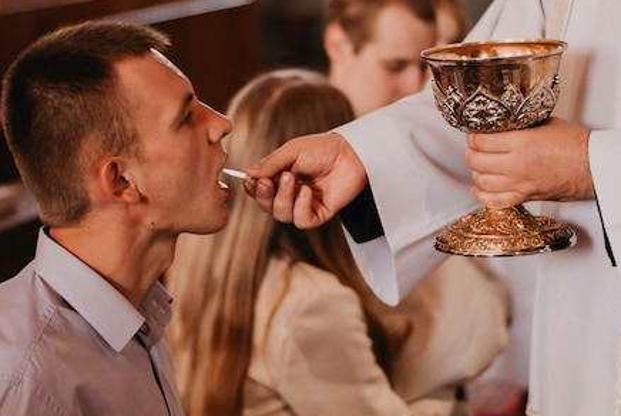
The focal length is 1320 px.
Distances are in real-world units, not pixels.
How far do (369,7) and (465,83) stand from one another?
207cm

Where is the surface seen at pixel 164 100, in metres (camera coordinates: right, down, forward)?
(-0.24, -0.18, 2.18)

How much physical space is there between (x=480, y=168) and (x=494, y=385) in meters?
3.82

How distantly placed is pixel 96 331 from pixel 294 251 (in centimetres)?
102

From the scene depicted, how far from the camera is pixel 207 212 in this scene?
7.32 feet

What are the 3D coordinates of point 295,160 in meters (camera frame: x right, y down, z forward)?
(-0.03, -0.09, 2.36)

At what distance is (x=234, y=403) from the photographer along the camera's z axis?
3.00m

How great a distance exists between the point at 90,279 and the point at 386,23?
2112mm

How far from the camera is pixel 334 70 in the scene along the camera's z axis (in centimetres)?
416

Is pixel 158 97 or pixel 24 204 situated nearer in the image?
pixel 158 97

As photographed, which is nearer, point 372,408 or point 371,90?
point 372,408

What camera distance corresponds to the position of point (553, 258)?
7.86 ft

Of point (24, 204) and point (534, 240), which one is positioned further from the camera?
point (24, 204)

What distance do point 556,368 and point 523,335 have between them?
165 cm

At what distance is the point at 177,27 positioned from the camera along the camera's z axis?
328 inches

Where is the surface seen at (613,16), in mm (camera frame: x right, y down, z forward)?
(539, -341, 2328)

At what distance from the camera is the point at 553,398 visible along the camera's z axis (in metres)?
2.36

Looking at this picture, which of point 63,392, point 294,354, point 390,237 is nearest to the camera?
point 63,392

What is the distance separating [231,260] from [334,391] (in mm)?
380

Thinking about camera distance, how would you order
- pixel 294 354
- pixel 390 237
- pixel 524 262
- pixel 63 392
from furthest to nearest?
pixel 524 262 > pixel 294 354 > pixel 390 237 > pixel 63 392

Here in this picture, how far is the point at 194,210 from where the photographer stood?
2.22m

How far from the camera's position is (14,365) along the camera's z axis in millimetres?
1935

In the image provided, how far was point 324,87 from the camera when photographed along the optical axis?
3.14 m
